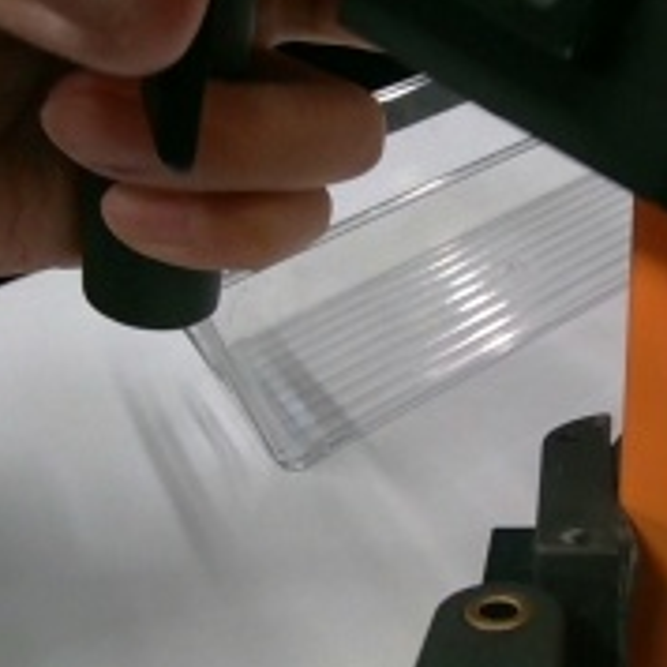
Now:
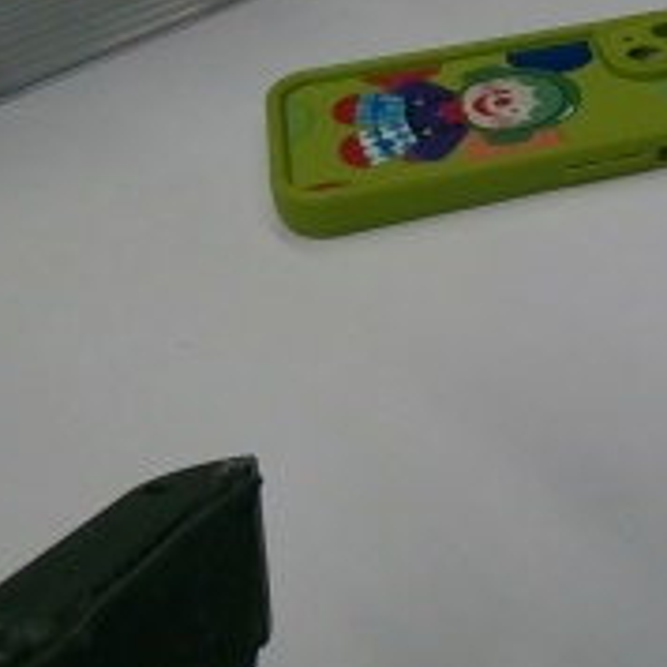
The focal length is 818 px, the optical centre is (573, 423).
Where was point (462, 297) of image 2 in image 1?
out of view
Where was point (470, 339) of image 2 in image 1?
out of view
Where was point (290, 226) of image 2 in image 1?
out of view
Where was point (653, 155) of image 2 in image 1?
out of view
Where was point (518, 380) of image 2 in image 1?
out of view
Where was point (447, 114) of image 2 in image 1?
out of view
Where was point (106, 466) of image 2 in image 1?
out of view
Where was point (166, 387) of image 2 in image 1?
out of view
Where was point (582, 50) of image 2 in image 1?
out of view
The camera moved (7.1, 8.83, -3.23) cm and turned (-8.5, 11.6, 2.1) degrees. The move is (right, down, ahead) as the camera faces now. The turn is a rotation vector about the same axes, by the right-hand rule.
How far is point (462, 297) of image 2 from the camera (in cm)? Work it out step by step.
Match in image 1: out of view, so can't triangulate
Depth by eye ≈ 21.8 cm
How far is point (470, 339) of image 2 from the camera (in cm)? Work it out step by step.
Match in image 1: out of view, so can't triangulate
Depth by eye ≈ 20.8 cm
